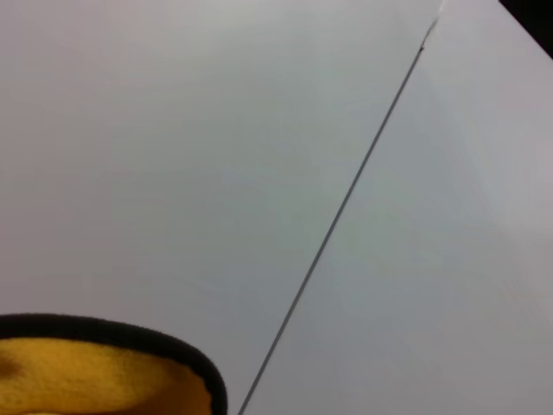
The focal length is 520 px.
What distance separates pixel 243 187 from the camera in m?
0.508

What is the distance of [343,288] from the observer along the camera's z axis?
0.557 metres

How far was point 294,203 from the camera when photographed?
53.3 cm

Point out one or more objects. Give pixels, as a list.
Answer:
- towel [96, 373]

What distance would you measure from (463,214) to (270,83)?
1.021 ft

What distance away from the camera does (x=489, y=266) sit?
681mm

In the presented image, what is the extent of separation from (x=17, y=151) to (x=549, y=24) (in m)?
2.217

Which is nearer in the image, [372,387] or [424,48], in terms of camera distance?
[372,387]

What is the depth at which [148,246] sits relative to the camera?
0.457 m

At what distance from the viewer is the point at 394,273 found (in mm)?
601

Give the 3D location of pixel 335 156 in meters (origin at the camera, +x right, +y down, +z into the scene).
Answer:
(0.071, -0.060, 0.574)

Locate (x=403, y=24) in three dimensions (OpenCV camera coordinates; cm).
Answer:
(17.4, -24.3, 69.2)

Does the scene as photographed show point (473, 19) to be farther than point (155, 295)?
Yes

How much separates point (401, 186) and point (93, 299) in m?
0.380

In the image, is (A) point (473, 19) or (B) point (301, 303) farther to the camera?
(A) point (473, 19)

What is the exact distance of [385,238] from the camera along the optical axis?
0.606 metres

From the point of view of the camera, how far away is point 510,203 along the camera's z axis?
0.722m

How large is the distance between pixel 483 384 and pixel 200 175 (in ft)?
1.381
